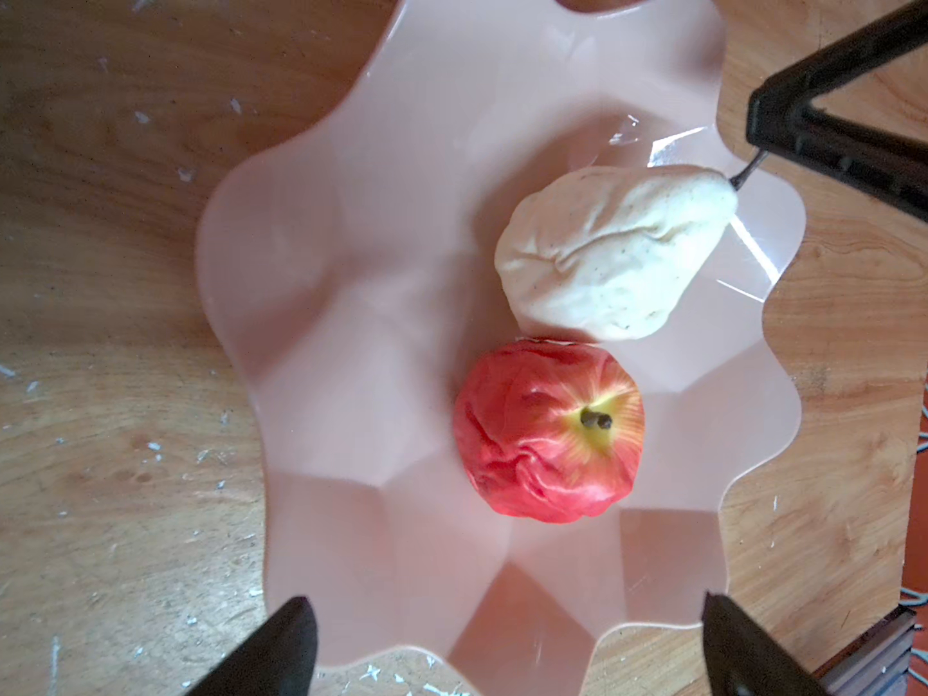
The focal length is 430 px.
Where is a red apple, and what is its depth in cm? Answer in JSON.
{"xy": [550, 422], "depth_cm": 14.3}
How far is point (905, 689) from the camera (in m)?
0.578
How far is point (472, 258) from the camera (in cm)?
18.6
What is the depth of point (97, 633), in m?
0.145
